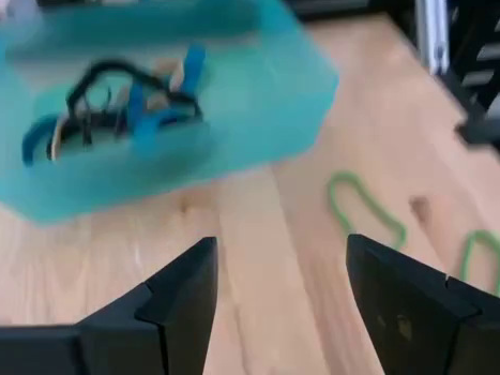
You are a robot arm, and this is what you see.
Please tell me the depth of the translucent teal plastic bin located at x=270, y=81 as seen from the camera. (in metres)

0.344

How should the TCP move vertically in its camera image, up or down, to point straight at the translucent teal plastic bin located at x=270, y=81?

up

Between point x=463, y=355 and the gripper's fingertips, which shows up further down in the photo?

point x=463, y=355

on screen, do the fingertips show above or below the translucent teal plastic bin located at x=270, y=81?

below

